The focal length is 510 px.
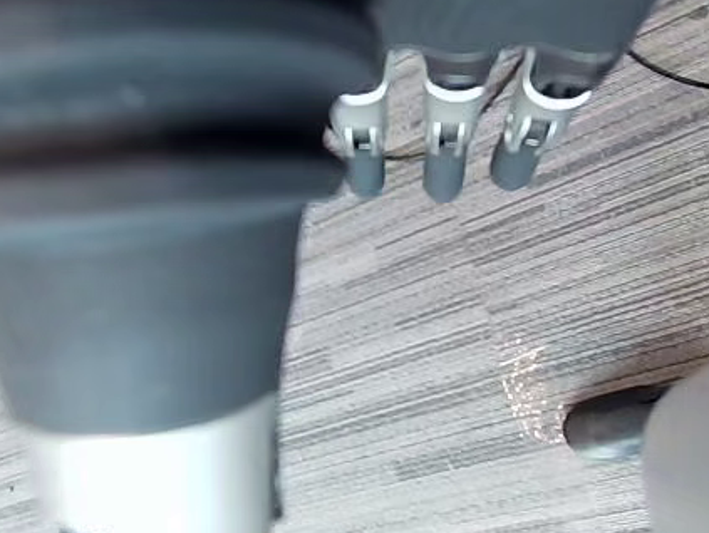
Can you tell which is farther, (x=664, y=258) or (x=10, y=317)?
(x=664, y=258)

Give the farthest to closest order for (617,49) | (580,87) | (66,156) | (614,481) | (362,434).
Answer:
(362,434) > (614,481) > (580,87) > (617,49) > (66,156)

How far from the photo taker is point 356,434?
0.630 meters

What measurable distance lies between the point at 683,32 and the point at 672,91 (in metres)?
0.071

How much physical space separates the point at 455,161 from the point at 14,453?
93.2cm

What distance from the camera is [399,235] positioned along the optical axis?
66.7 centimetres

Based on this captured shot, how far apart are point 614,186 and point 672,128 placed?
8.6 cm

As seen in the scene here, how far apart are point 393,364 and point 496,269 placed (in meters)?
0.175

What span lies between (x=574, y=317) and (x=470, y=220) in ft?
0.560

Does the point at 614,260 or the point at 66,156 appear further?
the point at 614,260

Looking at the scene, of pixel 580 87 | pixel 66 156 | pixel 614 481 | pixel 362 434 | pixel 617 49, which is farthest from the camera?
pixel 362 434

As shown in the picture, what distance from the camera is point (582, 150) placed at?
0.597m

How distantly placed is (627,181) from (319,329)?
0.414 metres

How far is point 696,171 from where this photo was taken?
543mm

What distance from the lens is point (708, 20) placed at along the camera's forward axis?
57.2 cm

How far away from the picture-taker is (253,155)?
48mm

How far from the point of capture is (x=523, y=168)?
6.65 inches

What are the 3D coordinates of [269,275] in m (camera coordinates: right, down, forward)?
(-0.009, 0.001, 0.055)

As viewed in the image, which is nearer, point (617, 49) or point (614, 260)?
point (617, 49)

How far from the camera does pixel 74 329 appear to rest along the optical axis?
0.164 ft

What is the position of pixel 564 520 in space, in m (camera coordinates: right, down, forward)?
(0.225, 0.273, 0.519)

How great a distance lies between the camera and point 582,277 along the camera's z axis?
567 mm

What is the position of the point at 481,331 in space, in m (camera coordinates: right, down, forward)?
(0.153, 0.077, 0.598)
